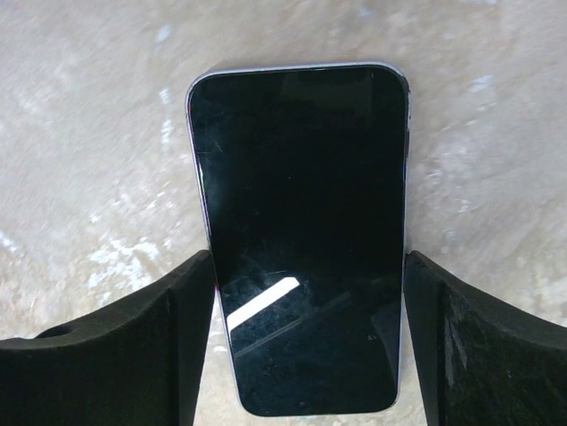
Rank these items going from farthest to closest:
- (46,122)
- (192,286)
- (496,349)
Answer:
(46,122) → (192,286) → (496,349)

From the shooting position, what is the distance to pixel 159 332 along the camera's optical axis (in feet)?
0.310

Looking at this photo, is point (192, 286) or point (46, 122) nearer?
point (192, 286)

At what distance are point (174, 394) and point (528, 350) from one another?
3.34 inches

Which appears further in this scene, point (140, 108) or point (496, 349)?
point (140, 108)

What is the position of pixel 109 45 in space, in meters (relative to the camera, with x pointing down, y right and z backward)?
(-0.053, -0.054, -0.127)

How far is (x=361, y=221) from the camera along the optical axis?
13.5 cm

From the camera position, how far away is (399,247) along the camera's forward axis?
138 millimetres

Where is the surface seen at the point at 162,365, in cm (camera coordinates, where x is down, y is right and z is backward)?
(3.7, -2.9, -9.6)

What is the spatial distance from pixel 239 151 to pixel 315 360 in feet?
0.297

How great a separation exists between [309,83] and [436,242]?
7.6 cm

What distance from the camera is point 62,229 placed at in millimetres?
155

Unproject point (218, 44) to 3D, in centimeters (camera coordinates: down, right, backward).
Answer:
(-5.3, -2.0, -12.4)

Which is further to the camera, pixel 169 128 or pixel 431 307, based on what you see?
pixel 169 128

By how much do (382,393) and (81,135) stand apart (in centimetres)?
15.5

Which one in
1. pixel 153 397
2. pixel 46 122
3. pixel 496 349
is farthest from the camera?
pixel 46 122

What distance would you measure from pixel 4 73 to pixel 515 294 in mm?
203

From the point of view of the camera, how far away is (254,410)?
171mm

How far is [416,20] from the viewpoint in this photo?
0.116m

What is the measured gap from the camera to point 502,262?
0.146 meters

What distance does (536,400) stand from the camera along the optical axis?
58 mm

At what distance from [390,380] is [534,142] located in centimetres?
10.9

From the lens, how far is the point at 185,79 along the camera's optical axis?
12.9 cm
